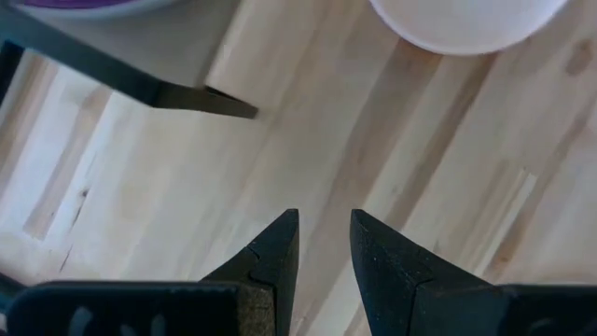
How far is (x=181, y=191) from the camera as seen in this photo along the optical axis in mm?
295

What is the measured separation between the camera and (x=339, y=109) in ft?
0.930

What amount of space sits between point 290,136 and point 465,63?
175mm

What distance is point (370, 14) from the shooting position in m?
0.277

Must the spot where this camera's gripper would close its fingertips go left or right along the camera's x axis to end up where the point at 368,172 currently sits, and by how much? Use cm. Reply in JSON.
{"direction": "right", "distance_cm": 5.4}

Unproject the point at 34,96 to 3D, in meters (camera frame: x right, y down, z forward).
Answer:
(-0.262, -0.073, 0.295)

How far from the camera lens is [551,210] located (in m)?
0.280

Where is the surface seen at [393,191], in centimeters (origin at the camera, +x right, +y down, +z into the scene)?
(8.8, 2.0, 28.6)

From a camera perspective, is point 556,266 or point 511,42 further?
point 556,266

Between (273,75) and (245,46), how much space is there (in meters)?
0.038

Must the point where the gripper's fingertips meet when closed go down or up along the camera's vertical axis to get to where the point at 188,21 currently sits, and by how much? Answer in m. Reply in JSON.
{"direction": "up", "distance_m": 0.087}

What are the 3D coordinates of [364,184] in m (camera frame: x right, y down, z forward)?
(0.060, 0.013, 0.287)

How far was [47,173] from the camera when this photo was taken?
0.299m

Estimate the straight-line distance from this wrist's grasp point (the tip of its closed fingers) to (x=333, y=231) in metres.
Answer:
0.187

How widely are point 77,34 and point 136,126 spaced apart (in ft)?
0.659

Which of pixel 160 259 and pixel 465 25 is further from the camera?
pixel 160 259

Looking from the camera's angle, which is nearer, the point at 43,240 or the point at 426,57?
the point at 426,57

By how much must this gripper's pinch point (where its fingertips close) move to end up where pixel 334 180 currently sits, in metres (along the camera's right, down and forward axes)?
(0.022, -0.010, 0.178)

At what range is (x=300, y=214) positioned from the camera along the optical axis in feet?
0.955

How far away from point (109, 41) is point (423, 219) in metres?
0.273

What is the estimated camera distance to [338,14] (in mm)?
278

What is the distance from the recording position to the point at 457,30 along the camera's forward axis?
271 mm

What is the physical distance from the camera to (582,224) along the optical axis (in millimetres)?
280

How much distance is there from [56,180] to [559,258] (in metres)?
0.495

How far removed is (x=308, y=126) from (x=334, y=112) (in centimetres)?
2.8
